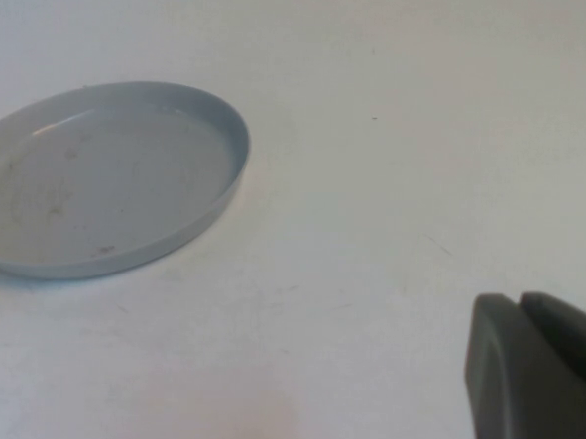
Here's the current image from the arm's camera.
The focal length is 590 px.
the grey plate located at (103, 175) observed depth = 39.4 centimetres
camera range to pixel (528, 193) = 37.8 centimetres
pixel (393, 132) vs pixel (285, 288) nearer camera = pixel (285, 288)
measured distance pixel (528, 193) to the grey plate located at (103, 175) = 27.3 centimetres
